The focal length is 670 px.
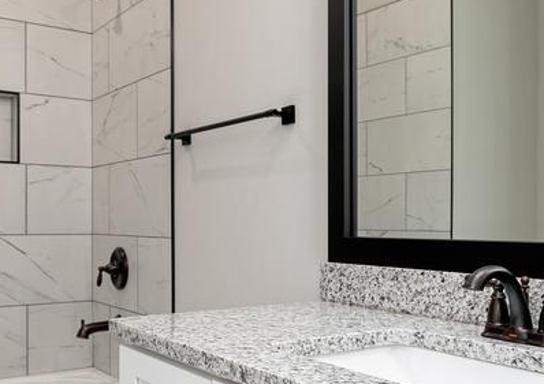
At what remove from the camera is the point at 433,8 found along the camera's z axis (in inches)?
54.7

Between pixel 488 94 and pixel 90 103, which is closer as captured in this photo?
pixel 488 94

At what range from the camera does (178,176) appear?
228 centimetres

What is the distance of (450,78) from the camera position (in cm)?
135

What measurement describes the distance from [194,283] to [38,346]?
3.34ft

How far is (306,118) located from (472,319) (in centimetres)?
70

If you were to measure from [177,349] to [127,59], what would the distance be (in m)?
1.84

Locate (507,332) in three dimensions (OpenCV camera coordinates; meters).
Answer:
(0.37, 0.22, 1.05)

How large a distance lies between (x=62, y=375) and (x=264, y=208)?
4.68ft

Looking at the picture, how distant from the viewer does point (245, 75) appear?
1.94 m

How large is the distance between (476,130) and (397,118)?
21 cm

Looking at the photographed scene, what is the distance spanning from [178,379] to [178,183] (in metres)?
1.27

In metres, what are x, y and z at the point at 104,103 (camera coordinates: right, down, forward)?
(-0.71, -0.37, 2.85)

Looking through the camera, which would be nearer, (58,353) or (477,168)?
(477,168)

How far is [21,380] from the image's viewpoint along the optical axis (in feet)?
8.73

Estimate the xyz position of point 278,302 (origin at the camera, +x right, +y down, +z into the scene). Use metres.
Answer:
(0.02, 0.30, 1.81)

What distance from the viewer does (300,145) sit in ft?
5.66

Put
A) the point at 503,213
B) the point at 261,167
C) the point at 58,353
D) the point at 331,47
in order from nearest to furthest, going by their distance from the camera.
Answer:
1. the point at 503,213
2. the point at 331,47
3. the point at 261,167
4. the point at 58,353

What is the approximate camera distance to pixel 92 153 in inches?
117

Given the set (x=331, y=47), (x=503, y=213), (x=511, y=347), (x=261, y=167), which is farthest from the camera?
(x=261, y=167)

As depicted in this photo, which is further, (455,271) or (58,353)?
(58,353)

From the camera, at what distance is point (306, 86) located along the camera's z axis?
1.71 m

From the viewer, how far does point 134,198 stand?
8.47 feet
